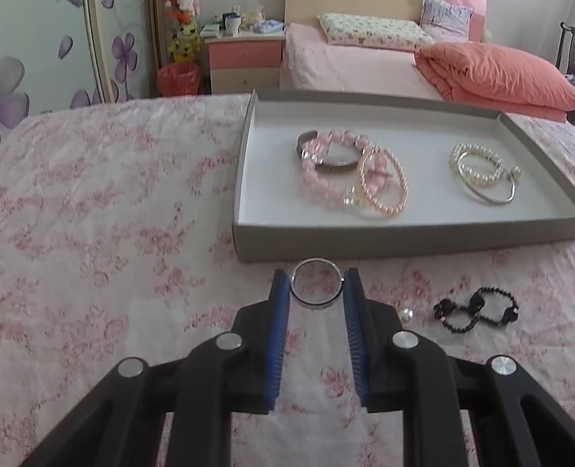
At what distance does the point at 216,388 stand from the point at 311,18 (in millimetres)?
2216

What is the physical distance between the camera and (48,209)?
24.5cm

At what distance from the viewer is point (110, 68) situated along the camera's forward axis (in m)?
1.269

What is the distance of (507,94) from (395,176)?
1.119m

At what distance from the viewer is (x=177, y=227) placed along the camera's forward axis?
23.9cm

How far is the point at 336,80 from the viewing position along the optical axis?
119.2 centimetres

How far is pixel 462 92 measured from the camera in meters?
1.051

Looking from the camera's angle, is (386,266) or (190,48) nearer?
(386,266)

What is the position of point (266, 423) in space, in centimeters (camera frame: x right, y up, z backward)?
(-1.3, -9.9, -14.8)

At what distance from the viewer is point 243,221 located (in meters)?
0.242

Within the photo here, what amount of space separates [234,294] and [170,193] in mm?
115

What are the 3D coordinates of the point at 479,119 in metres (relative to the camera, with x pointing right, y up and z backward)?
(0.248, 0.144, -0.351)

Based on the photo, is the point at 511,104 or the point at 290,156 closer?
the point at 290,156

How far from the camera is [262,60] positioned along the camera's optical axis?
67.88 inches

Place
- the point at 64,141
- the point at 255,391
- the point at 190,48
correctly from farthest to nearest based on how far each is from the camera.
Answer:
the point at 190,48 > the point at 64,141 > the point at 255,391

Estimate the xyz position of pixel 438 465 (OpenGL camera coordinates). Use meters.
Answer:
(0.025, -0.042, -0.042)

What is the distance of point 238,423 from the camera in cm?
14.8

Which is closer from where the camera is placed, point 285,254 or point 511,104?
point 285,254

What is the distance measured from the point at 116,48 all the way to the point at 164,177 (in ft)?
5.017

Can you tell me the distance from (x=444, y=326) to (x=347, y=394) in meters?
0.074

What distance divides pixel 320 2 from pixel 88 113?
1910 millimetres

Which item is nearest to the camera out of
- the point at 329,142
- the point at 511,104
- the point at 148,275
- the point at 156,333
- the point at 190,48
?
the point at 156,333

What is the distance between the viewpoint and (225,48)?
1650 mm
